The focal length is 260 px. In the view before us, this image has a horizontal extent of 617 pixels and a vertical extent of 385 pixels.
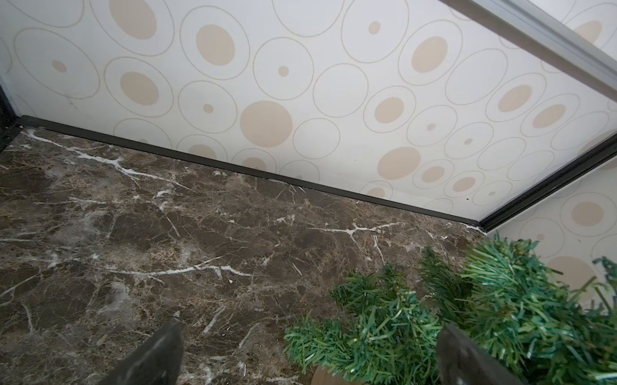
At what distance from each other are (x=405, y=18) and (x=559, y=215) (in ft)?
2.20

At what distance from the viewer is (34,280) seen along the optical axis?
0.32 m

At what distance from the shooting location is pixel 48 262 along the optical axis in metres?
0.33

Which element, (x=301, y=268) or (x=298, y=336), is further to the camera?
(x=301, y=268)

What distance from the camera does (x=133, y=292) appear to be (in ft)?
1.15

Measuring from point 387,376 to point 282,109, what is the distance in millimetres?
425

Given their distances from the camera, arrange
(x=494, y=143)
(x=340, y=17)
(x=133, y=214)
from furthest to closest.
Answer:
(x=494, y=143)
(x=133, y=214)
(x=340, y=17)

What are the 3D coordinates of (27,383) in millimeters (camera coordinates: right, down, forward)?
(-298, 190, 269)

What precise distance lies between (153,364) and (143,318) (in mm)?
332

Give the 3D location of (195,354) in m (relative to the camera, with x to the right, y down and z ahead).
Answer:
(-0.150, 0.201, 0.338)

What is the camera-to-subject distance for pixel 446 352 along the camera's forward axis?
0.291ft

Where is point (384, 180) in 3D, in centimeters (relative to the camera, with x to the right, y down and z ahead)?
(20.0, -3.0, 67.2)

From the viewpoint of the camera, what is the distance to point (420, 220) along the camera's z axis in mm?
691

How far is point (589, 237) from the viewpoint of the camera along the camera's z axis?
615mm

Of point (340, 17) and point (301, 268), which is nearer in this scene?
point (340, 17)

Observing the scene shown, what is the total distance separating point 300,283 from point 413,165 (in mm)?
399

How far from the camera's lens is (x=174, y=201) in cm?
45.0

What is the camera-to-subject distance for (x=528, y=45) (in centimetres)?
43.1

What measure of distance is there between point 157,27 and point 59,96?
227 millimetres

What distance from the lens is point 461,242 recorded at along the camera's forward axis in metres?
0.70

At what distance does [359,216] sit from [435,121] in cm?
25.5

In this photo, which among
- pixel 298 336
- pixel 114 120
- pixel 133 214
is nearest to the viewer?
pixel 298 336

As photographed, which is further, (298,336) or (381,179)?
(381,179)
